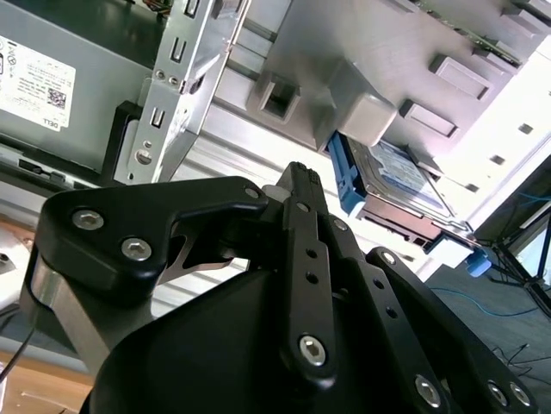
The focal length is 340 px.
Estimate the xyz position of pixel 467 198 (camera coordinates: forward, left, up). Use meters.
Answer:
(0.401, -0.229, 0.008)

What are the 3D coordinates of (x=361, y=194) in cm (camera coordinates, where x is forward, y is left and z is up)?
(22.7, -5.8, 0.7)

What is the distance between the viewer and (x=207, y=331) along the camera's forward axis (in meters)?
0.067

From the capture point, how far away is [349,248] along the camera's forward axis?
0.113m

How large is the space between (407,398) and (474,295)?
6.013 ft

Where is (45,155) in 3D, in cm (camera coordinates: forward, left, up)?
(21.0, 14.3, 3.1)

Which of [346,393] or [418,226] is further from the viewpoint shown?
[418,226]

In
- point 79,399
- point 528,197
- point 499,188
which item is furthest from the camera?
point 528,197

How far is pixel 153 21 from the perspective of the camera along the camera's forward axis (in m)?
0.285

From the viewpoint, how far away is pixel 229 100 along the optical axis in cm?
35.0

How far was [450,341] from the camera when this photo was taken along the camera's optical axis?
9.0 centimetres

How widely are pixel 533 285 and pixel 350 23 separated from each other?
1190 mm

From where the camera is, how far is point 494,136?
0.360 metres

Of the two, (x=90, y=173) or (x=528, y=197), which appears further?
(x=528, y=197)

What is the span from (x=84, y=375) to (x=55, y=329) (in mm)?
965

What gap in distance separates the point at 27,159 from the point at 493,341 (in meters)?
2.160

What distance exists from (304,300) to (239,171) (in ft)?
1.074

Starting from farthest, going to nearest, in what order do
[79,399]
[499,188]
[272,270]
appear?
[79,399] > [499,188] > [272,270]

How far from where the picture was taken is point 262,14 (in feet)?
1.008

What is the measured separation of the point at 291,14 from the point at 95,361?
12.34 inches

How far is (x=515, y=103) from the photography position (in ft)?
1.116

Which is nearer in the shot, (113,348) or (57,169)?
(113,348)

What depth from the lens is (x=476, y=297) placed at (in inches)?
63.14
